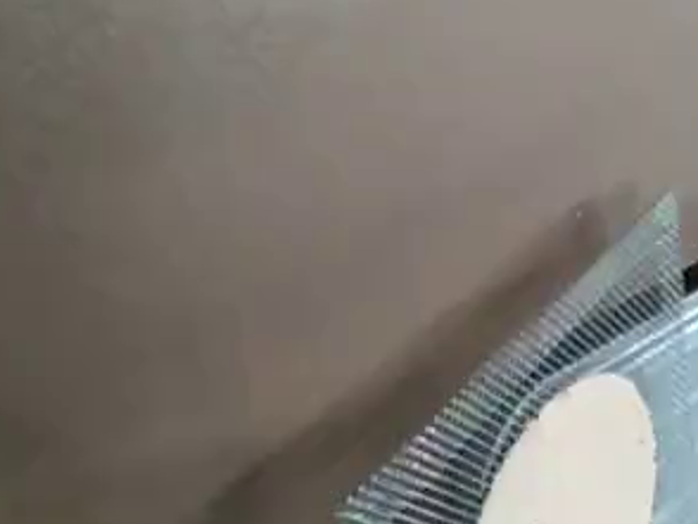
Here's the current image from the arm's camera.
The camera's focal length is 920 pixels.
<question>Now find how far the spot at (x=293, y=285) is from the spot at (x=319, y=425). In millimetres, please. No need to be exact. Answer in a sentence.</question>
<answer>In the real scene, the spot at (x=319, y=425) and the spot at (x=293, y=285) are separated by 31 mm, point to point.</answer>
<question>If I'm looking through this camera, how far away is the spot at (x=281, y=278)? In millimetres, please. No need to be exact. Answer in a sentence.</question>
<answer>From where the picture was taken, the spot at (x=281, y=278) is about 174 mm away.</answer>
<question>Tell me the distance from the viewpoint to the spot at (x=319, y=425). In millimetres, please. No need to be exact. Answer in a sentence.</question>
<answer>From where the picture was taken, the spot at (x=319, y=425) is about 187 mm away.</answer>
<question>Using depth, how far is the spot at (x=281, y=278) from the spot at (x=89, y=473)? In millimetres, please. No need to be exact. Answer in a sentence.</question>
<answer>Measured in 3D, the distance from the spot at (x=281, y=278) to the spot at (x=89, y=473) is 49 mm.</answer>
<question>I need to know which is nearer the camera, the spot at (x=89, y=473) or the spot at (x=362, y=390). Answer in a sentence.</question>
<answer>Weighing the spot at (x=89, y=473) against the spot at (x=362, y=390) for camera distance, the nearer is the spot at (x=89, y=473).</answer>
